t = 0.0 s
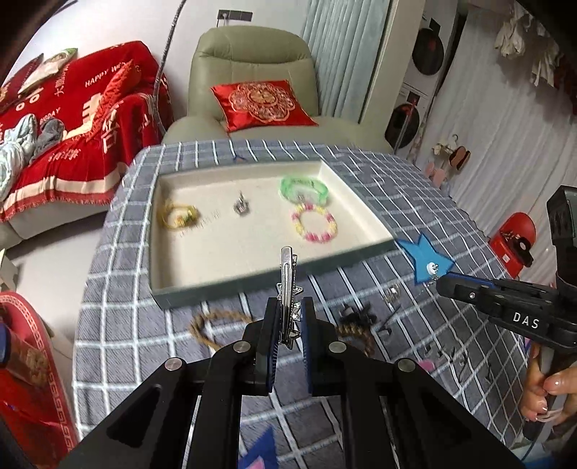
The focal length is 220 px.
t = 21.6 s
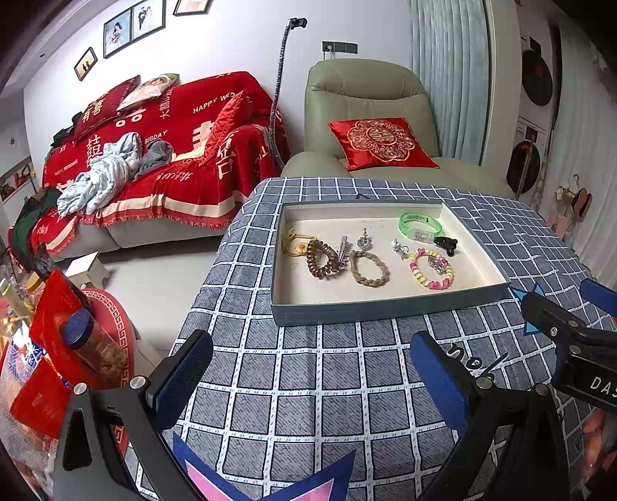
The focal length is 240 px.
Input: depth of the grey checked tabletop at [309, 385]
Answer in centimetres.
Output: 19
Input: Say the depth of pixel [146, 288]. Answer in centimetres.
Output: 105
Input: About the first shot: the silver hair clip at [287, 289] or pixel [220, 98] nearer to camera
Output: silver hair clip at [287, 289]
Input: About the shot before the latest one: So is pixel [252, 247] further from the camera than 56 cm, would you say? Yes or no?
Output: no
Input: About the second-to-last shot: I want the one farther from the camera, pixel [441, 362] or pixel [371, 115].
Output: pixel [371, 115]
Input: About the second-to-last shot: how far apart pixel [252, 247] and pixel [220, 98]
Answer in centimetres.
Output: 97
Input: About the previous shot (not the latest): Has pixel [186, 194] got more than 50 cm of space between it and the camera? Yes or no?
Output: no
